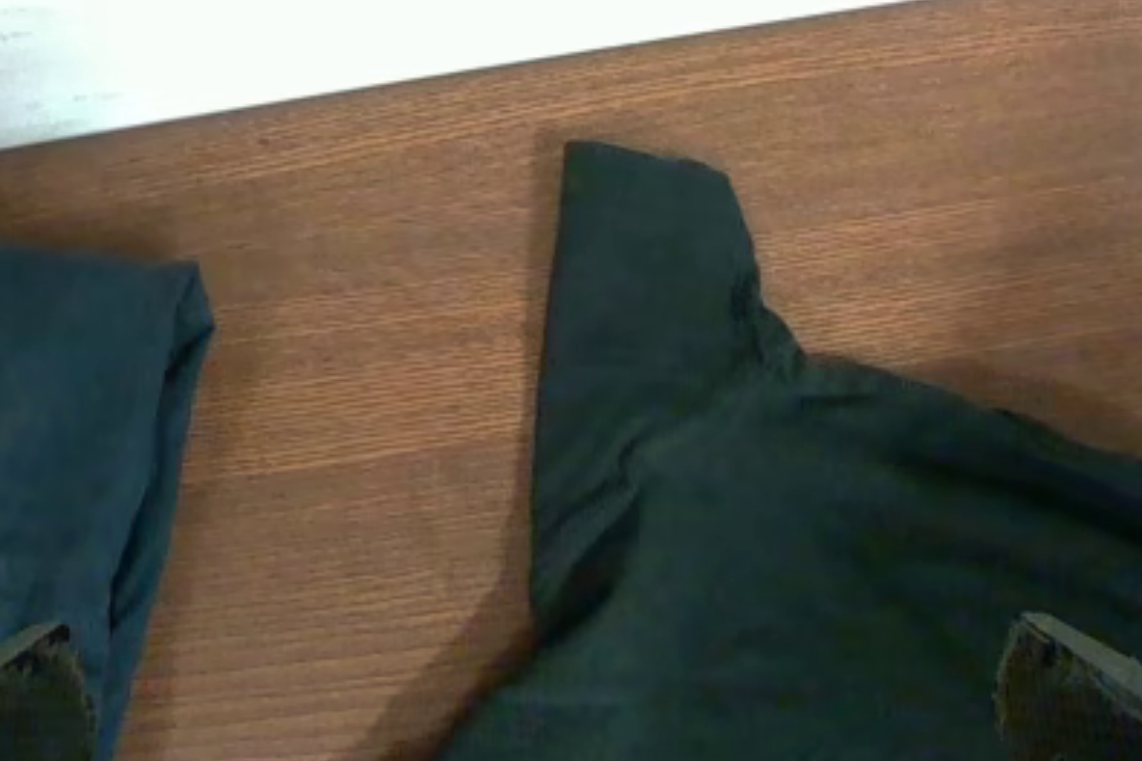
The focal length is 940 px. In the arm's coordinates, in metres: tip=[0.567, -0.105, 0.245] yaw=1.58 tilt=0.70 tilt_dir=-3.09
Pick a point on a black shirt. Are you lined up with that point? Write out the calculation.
Black shirt: at (631, 337)
Where the gripper would land if it went straight down: (570, 596)
Offset right in the picture ≈ 0.023 m
Offset up in the picture ≈ 0.095 m
Picture right, in the arm's axes = (cos(yaw), sin(yaw)) = (cos(1.58), sin(1.58)) = (-0.009, 1.000)
Picture up, in the arm's axes = (-sin(yaw), cos(yaw)) = (-1.000, -0.009)
Move = offset right · picture right + offset up · picture up = 0.023 · (-0.009, 1.000) + 0.095 · (-1.000, -0.009) = (-0.095, 0.022) m
New position = tip + move = (0.567, -0.105) + (-0.095, 0.022) = (0.472, -0.083) m
Distance to move = √((-0.095)² + 0.022²) = 0.098 m
Lined up (within 0.02 m)? 0.098 ≥ 0.02, so no
